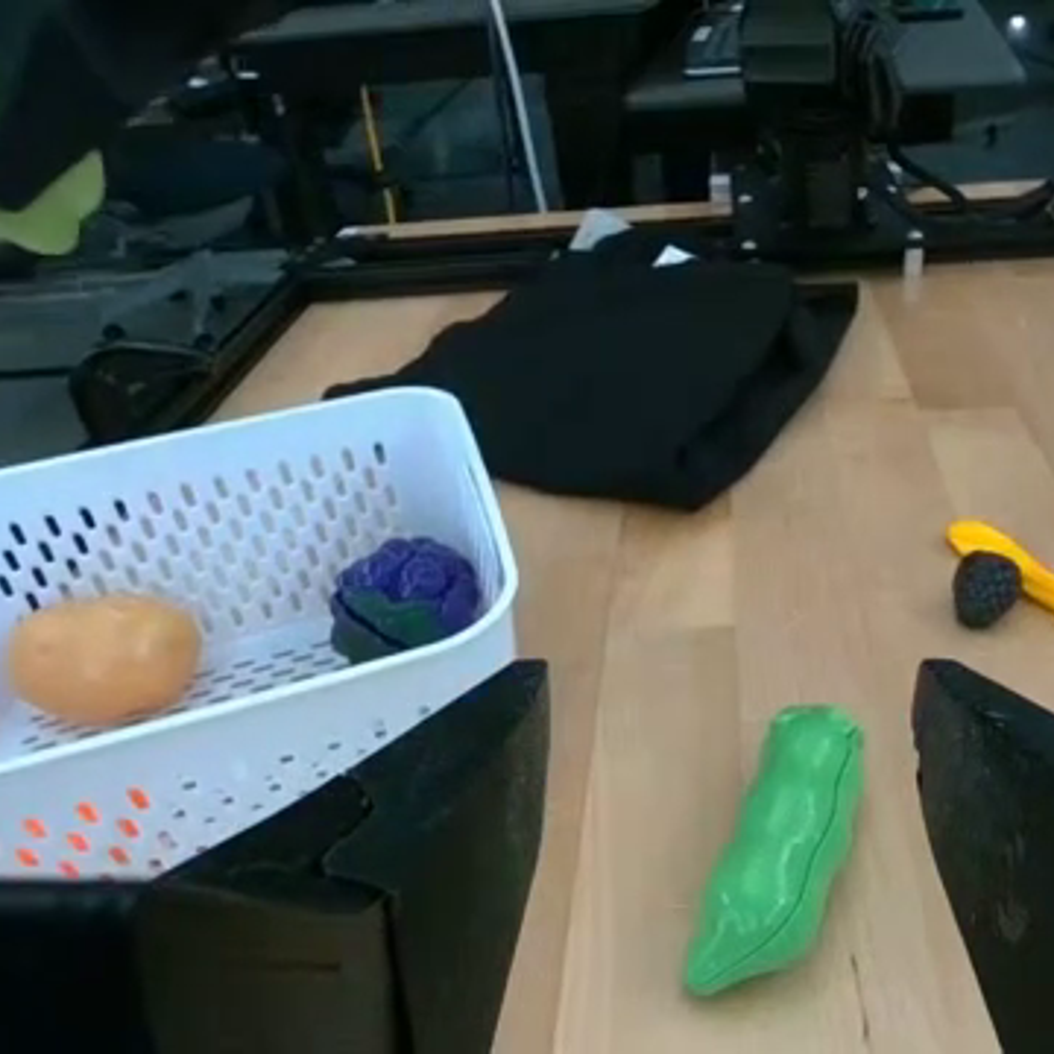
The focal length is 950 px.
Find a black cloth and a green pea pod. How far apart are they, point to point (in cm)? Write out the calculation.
Black cloth: pixel (630, 376), depth ≈ 48.2 cm
Green pea pod: pixel (780, 862), depth ≈ 23.0 cm
Gap in the image plane ≈ 16.6 cm
Depth gap = 48.2 − 23.0 = 25.2 cm
Total distance = √(gap in the image plane² + depth gap²) = √(16.6² + 25.2²) = 30.2 cm
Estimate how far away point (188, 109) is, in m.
1.642
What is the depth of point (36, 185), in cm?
18.6
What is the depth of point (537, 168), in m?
0.930
